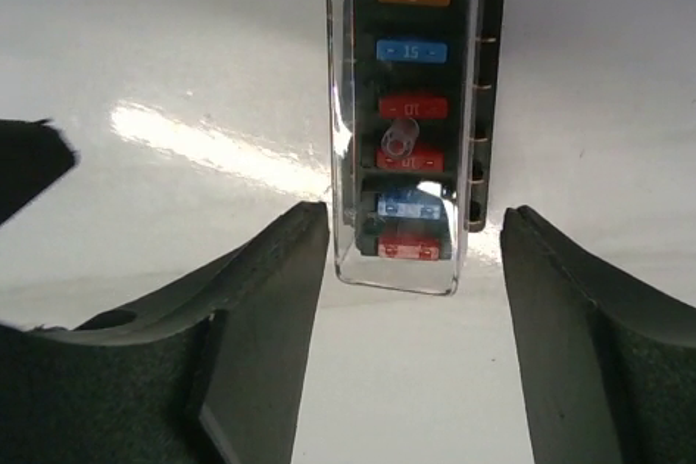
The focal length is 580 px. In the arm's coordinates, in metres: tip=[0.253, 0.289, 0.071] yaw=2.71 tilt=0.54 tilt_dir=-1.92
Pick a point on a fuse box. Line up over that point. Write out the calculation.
Fuse box: pixel (415, 3)
Where the gripper would land: (410, 176)
Error right in the picture ≈ 0.002 m
Error up in the picture ≈ 0.051 m
Picture right, in the arm's axes = (cos(yaw), sin(yaw)) = (cos(2.71), sin(2.71)) = (-0.908, 0.418)
Picture up, in the arm's axes = (-sin(yaw), cos(yaw)) = (-0.418, -0.908)
Move = error right × picture right + error up × picture up = 0.002 × (-0.908, 0.418) + 0.051 × (-0.418, -0.908) = (-0.023, -0.045) m
Target = tip + move = (0.253, 0.289) + (-0.023, -0.045) = (0.230, 0.244) m
Distance to move = √((-0.023)² + (-0.045)²) = 0.051 m
Lined up before the move (within 0.02 m)? 0.051 ≥ 0.02, so no
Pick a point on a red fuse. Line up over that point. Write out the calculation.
Red fuse: pixel (423, 106)
Where the gripper would land: (410, 176)
Error right in the picture ≈ 0.004 m
Error up in the picture ≈ 0.023 m
Picture right, in the arm's axes = (cos(yaw), sin(yaw)) = (cos(2.71), sin(2.71)) = (-0.908, 0.418)
Picture up, in the arm's axes = (-sin(yaw), cos(yaw)) = (-0.418, -0.908)
Move = error right × picture right + error up × picture up = 0.004 × (-0.908, 0.418) + 0.023 × (-0.418, -0.908) = (-0.013, -0.019) m
Target = tip + move = (0.253, 0.289) + (-0.013, -0.019) = (0.240, 0.270) m
Distance to move = √((-0.013)² + (-0.019)²) = 0.023 m
Lined up before the move (within 0.02 m)? 0.023 ≥ 0.02, so no
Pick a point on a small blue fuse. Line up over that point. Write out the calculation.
Small blue fuse: pixel (389, 50)
Where the gripper would land: (410, 176)
Error right in the picture ≈ -0.005 m
Error up in the picture ≈ 0.038 m
Picture right, in the arm's axes = (cos(yaw), sin(yaw)) = (cos(2.71), sin(2.71)) = (-0.908, 0.418)
Picture up, in the arm's axes = (-sin(yaw), cos(yaw)) = (-0.418, -0.908)
Move = error right × picture right + error up × picture up = -0.005 × (-0.908, 0.418) + 0.038 × (-0.418, -0.908) = (-0.011, -0.037) m
Target = tip + move = (0.253, 0.289) + (-0.011, -0.037) = (0.242, 0.252) m
Distance to move = √((-0.011)² + (-0.037)²) = 0.039 m
Lined up before the move (within 0.02 m)? 0.039 ≥ 0.02, so no
